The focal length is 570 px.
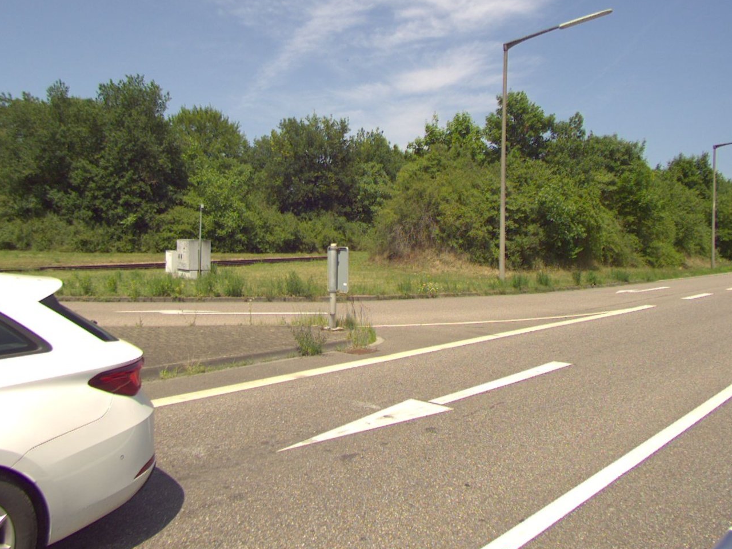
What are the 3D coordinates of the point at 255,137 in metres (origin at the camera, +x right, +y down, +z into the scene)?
(-13.85, -16.55, 69.60)

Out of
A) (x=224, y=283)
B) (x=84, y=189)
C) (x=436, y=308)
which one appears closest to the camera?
(x=436, y=308)

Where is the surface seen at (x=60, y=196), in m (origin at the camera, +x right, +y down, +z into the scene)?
(-22.72, -5.53, 39.53)

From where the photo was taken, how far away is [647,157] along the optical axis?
44.0 meters

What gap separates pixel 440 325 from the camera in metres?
11.4

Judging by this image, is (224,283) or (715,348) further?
(224,283)

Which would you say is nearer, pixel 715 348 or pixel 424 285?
pixel 715 348

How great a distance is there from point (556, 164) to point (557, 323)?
2351 centimetres

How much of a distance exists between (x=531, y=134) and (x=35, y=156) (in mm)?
34414

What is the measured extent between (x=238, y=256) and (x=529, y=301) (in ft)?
91.1

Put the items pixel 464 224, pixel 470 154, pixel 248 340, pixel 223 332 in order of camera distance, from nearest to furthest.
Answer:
1. pixel 248 340
2. pixel 223 332
3. pixel 464 224
4. pixel 470 154

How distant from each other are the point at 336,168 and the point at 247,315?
4476cm

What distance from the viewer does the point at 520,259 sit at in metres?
28.0

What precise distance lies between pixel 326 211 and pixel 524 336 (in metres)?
46.8

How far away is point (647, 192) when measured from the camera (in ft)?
123

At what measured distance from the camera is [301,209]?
55669 mm

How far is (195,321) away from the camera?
10.9 metres

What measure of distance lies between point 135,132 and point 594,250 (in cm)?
3097

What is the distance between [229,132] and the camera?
5616 centimetres

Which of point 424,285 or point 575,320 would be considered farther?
point 424,285

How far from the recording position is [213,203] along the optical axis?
43168mm

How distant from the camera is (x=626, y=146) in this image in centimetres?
4145

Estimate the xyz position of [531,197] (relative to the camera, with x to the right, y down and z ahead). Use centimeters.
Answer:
(813, -368, 2934)
